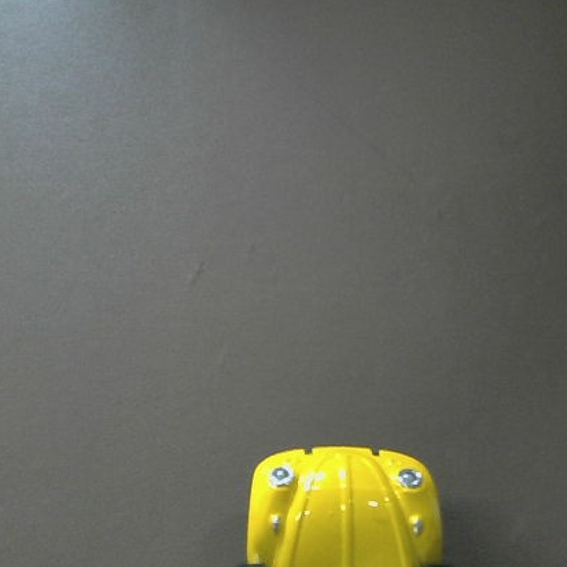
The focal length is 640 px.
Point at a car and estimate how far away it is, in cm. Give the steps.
Position in the image: (342, 516)
Endpoints: (249, 516), (440, 516)
Size in the image = 440 - 249 = 191 px
Actual size ~ 4.5 cm
Depth = focal length * actual size / size in the image = 640 * 4.5 / 191 = 15.1 cm
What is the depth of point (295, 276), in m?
0.23
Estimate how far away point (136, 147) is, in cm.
23.8
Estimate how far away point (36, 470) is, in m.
0.19
